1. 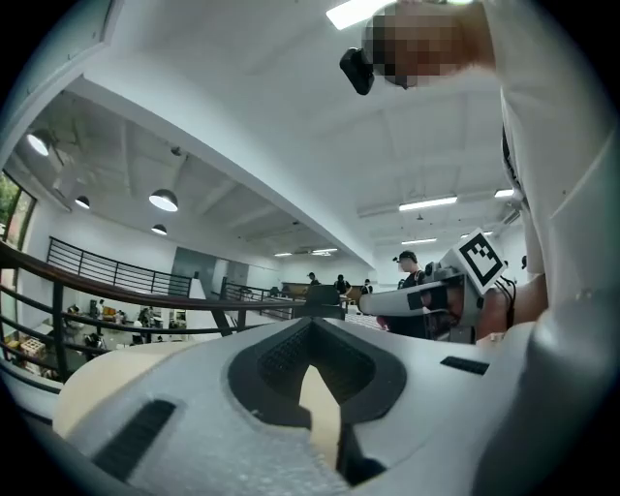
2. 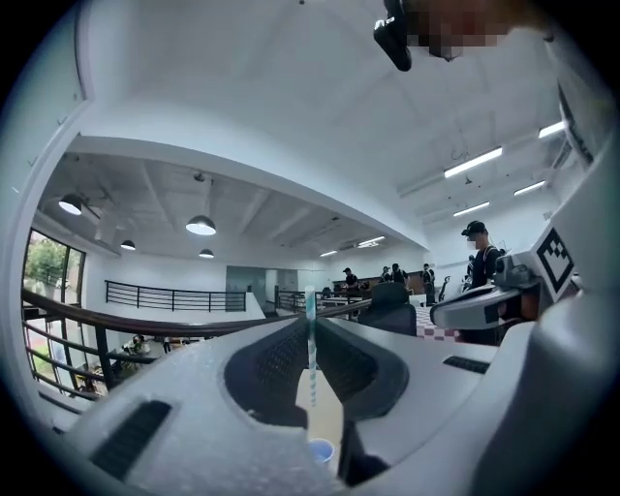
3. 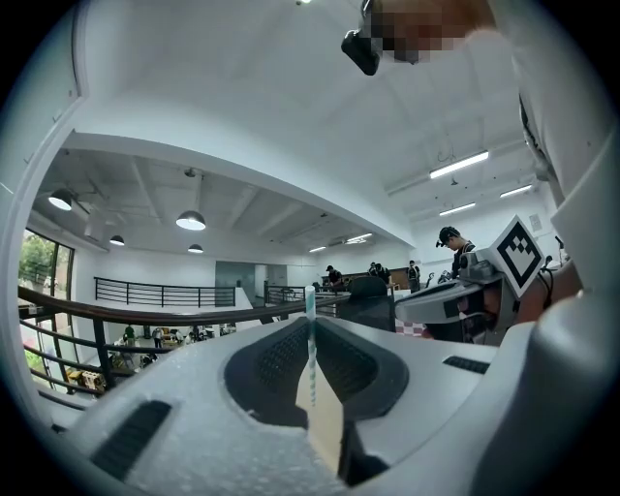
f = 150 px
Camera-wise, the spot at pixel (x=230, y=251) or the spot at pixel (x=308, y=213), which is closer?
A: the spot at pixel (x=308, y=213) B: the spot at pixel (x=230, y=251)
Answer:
A: the spot at pixel (x=308, y=213)
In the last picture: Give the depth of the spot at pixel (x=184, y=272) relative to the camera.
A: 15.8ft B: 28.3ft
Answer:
A: 15.8ft
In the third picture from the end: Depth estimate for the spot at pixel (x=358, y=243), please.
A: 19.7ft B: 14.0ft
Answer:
B: 14.0ft
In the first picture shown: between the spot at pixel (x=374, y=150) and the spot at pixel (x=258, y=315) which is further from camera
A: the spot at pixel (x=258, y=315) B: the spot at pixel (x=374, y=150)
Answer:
A: the spot at pixel (x=258, y=315)
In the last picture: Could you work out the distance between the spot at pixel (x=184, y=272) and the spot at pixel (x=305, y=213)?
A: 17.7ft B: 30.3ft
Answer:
A: 17.7ft
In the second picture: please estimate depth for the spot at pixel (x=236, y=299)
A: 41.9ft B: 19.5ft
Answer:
B: 19.5ft
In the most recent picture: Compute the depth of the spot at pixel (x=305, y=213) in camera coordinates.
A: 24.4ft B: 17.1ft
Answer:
B: 17.1ft
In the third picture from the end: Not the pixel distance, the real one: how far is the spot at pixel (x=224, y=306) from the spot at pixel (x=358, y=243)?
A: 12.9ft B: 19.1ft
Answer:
A: 12.9ft
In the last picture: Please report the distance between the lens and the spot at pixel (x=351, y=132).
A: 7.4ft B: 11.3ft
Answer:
A: 7.4ft
